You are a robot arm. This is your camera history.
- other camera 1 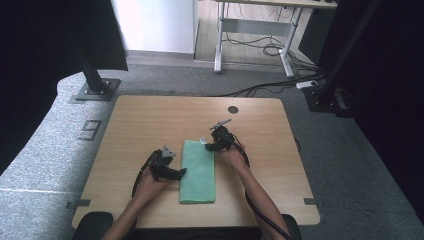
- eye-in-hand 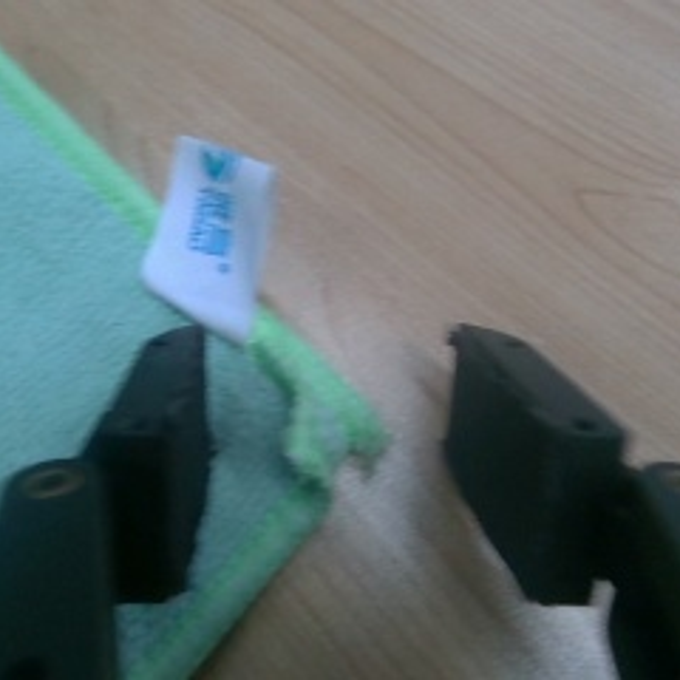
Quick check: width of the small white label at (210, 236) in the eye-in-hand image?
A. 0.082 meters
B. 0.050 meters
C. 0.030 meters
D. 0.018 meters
D
